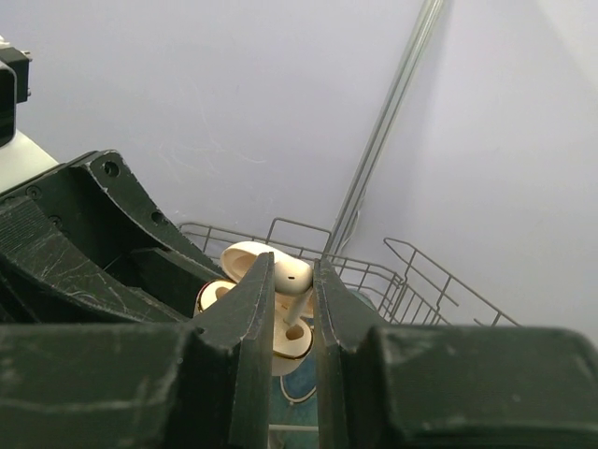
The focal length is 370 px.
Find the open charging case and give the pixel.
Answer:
(217,291)

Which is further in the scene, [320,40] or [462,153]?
[462,153]

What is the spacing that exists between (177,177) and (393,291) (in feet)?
1.706

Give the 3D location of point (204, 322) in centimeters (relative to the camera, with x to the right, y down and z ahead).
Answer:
(-2.1, 2.2, 8.1)

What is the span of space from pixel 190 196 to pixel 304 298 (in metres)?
0.563

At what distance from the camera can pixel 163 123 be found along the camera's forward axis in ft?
1.918

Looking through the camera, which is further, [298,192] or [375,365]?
[298,192]

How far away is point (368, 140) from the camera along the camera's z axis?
873 mm

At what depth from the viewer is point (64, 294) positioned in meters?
0.138

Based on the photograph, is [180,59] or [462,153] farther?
[462,153]

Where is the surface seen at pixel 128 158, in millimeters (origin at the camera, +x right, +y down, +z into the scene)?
(-272, -104, 577)

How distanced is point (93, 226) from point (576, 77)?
751mm

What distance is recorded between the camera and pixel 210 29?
1.853 ft

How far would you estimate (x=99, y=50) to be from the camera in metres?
0.493

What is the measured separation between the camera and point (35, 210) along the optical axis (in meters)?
0.142

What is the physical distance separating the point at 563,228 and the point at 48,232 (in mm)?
719

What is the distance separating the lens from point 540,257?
0.635 m

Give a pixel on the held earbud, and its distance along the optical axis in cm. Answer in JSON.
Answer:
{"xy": [297, 274], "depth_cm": 14.0}

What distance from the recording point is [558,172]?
621 millimetres
